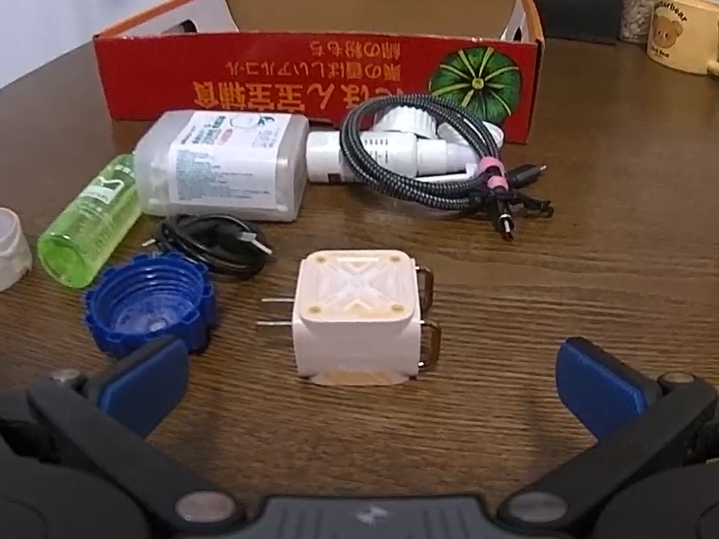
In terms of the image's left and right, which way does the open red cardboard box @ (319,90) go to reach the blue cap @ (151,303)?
Left.

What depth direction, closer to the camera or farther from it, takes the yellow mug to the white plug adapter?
Closer.

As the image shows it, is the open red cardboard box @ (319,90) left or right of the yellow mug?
Left.

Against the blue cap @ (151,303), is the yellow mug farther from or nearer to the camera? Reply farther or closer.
Farther.

